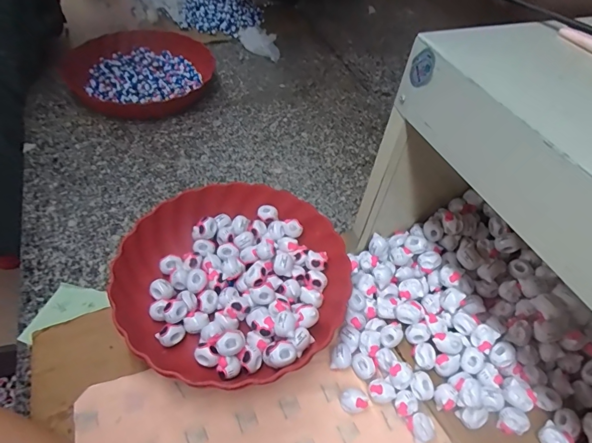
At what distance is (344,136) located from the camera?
0.667 meters

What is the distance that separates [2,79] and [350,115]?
1.829 ft

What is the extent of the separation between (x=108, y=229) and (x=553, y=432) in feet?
1.699

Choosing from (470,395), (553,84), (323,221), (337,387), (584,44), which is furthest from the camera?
(323,221)

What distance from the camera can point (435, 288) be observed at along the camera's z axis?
0.441 metres

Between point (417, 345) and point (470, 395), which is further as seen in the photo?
point (417, 345)

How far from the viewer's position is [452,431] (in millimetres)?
371

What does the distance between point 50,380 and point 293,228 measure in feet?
0.938

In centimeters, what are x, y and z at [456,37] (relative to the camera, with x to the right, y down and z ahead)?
(12.0, -13.8, 29.8)

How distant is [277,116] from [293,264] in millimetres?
329

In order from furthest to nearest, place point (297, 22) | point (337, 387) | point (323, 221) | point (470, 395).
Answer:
1. point (297, 22)
2. point (323, 221)
3. point (337, 387)
4. point (470, 395)

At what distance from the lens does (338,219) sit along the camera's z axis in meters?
0.546

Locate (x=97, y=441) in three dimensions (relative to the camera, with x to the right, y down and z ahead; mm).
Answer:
(-173, 191, 345)

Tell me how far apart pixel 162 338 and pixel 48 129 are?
0.405 m

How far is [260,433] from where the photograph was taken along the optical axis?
363 mm

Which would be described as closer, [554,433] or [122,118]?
[554,433]

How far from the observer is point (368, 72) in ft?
2.663

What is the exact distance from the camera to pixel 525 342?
39.0 cm

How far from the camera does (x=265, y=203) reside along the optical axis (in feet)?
1.630

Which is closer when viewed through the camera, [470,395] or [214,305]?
[470,395]

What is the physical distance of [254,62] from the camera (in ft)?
2.625

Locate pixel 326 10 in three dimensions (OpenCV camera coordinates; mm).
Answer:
(72, -500, 939)

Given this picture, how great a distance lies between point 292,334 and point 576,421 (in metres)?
0.272
